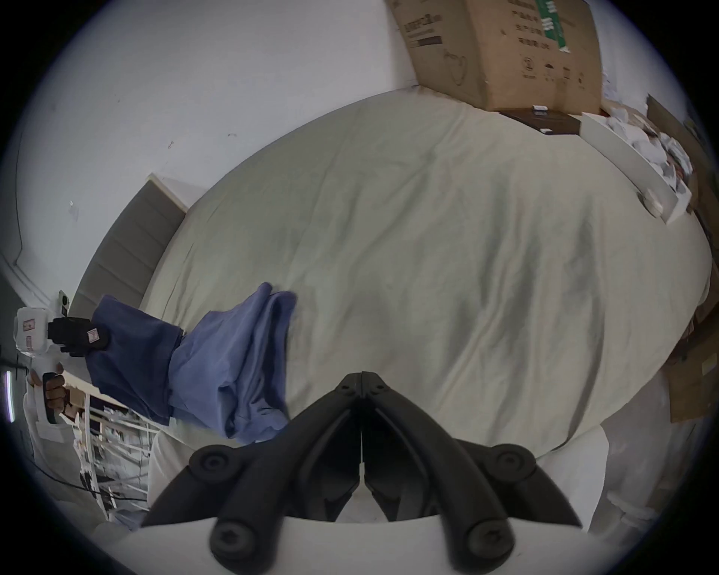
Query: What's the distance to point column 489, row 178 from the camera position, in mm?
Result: About 227 mm
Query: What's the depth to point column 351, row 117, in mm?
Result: About 568 mm
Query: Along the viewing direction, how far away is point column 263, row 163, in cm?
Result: About 64.5 cm
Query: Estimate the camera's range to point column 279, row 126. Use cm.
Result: About 79.1 cm
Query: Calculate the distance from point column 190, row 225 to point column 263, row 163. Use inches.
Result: About 16.7 in
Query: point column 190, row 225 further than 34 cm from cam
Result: Yes
